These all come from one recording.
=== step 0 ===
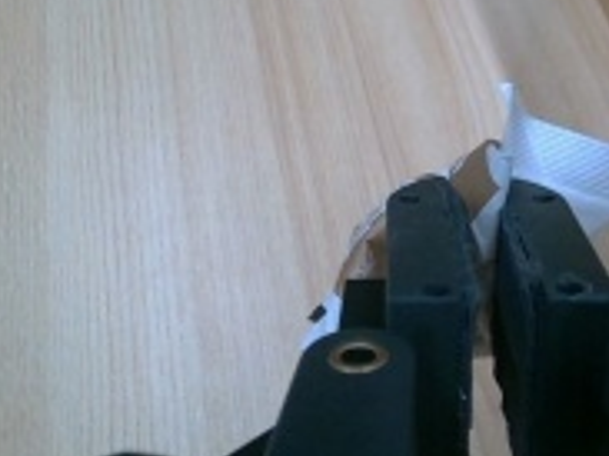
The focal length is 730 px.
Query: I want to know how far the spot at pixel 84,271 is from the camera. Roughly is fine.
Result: 0.19m
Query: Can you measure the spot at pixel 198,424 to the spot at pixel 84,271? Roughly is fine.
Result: 0.05m
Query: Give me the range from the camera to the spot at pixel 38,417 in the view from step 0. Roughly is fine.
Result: 0.17m
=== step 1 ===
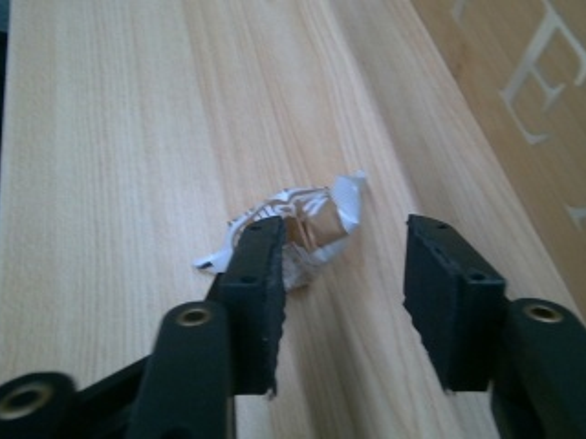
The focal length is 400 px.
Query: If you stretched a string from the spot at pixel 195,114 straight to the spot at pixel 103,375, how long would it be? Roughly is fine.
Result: 0.10m
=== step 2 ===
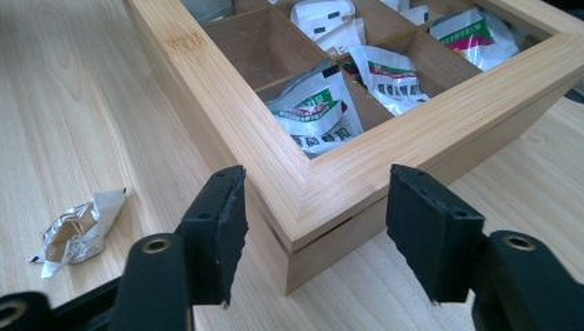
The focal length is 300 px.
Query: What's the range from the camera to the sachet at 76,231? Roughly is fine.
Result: 0.16m
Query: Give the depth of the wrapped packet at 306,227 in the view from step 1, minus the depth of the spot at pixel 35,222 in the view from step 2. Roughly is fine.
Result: -0.09m
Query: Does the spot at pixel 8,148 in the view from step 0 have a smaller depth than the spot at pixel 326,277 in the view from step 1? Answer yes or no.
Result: No
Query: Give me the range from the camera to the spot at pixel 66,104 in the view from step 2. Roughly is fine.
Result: 0.25m
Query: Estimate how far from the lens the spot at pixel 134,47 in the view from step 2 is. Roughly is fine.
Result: 0.29m
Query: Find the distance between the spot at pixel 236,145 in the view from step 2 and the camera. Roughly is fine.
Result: 0.12m
